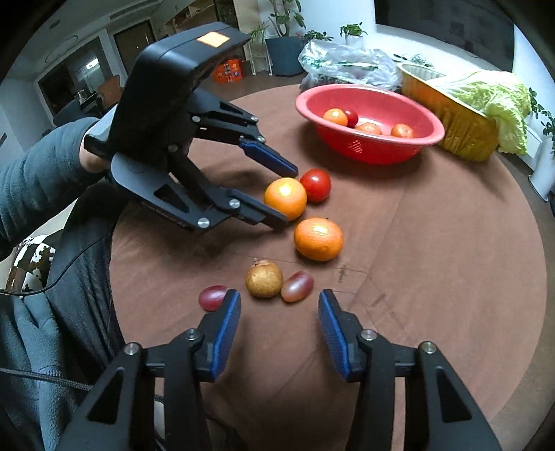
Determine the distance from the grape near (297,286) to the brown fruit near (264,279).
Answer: 24 mm.
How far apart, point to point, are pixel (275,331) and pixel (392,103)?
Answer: 350 mm.
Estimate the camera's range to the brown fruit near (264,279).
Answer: 139 mm.
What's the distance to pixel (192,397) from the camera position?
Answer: 47 mm.
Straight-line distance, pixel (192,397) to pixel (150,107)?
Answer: 119 mm.
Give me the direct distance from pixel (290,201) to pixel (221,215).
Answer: 57 mm.
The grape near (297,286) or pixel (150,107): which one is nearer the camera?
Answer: Pixel (150,107).
